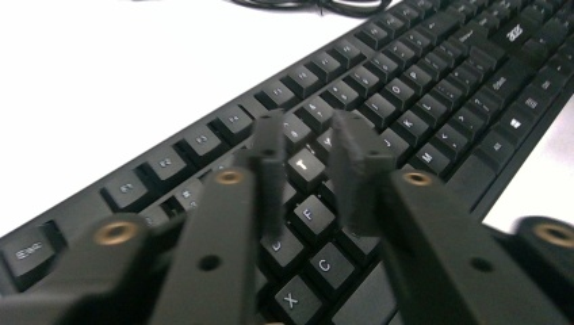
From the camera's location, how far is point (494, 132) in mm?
159

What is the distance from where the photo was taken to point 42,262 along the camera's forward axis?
0.343 feet

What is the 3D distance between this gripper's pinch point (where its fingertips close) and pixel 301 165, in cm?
2.7

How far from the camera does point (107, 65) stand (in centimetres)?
18.2

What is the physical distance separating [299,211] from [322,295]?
33mm

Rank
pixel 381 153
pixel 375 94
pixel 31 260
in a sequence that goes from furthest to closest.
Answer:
pixel 375 94
pixel 31 260
pixel 381 153

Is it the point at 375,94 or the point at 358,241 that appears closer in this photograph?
the point at 358,241

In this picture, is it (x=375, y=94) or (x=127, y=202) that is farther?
(x=375, y=94)

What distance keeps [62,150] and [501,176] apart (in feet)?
0.738

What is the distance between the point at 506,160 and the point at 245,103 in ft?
0.459

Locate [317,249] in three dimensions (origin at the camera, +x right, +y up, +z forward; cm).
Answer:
(1.2, -3.6, 12.1)

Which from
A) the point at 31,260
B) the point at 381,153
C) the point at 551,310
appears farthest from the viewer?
the point at 31,260

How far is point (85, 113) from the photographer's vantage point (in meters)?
0.162

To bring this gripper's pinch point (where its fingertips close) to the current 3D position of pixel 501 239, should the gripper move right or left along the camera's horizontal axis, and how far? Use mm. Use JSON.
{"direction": "right", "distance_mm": 39}

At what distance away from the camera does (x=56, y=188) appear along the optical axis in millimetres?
138

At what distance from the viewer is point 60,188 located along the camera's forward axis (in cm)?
13.8

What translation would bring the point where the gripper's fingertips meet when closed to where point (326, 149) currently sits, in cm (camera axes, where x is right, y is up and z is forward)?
(1.4, 0.2, 3.2)

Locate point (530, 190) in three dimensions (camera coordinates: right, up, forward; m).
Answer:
(0.137, -0.016, 0.165)

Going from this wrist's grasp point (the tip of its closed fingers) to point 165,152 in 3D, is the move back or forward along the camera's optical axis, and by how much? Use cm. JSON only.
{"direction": "forward", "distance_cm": 2.3}

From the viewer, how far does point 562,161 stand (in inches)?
6.98

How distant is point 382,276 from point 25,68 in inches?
8.94

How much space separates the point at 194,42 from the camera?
0.203 m

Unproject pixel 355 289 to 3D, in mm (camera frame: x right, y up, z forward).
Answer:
(27, -50, 115)

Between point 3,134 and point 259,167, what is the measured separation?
0.509 feet

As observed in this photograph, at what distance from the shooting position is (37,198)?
0.135 m

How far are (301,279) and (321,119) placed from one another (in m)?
0.077

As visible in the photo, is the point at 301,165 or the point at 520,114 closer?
the point at 301,165
